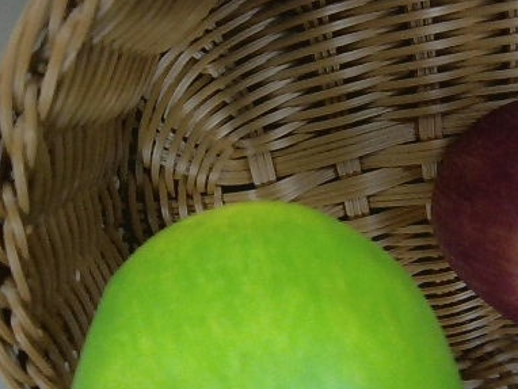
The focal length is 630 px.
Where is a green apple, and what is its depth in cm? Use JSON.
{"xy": [267, 363], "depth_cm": 11.7}
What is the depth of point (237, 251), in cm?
12.9
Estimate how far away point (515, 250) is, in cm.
19.0
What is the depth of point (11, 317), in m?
0.175
